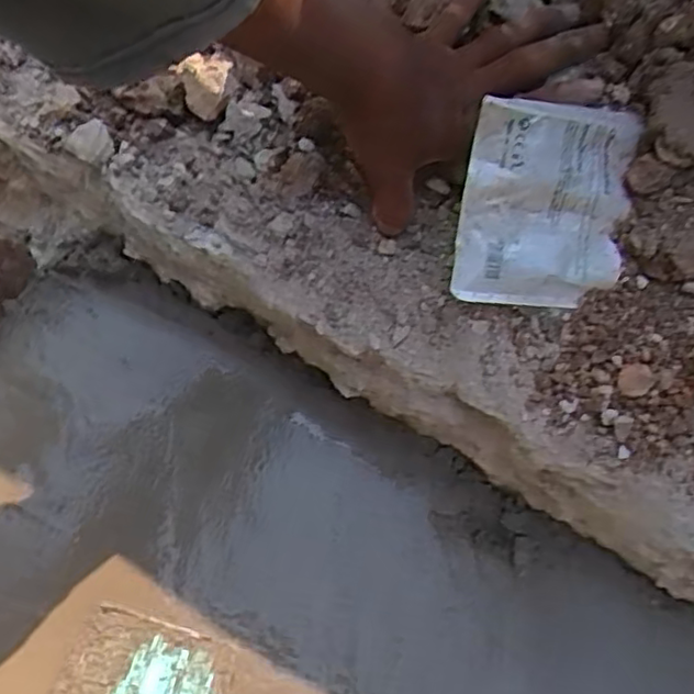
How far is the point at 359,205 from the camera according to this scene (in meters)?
0.449

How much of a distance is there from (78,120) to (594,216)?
0.349 meters

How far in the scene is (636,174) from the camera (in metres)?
0.385

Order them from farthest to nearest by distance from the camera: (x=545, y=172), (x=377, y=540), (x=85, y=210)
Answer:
(x=85, y=210)
(x=377, y=540)
(x=545, y=172)

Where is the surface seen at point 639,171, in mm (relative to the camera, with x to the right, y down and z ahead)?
(158, -95, 385)

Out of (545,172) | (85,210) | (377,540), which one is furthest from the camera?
(85,210)

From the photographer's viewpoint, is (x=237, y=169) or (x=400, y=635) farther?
(x=237, y=169)

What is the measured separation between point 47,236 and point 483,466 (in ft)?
1.236

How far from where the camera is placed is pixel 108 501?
443 millimetres

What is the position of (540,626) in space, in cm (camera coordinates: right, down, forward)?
(11.4, 16.4, 41.7)

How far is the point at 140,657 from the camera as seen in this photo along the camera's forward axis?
0.396 meters

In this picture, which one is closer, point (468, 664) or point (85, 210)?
point (468, 664)

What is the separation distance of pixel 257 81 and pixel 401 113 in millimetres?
121

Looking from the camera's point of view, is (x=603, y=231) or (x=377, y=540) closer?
(x=603, y=231)

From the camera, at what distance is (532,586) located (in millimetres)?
428

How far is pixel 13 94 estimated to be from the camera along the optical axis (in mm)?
515

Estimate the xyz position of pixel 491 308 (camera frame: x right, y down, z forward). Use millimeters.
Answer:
(83, -22, 409)

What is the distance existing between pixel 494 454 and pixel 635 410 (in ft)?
0.293

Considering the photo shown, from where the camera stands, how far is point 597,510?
416mm

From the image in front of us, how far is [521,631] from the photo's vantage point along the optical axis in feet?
1.368

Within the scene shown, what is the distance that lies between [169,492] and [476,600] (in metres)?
0.199

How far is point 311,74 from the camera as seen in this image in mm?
367

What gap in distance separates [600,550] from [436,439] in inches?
4.67
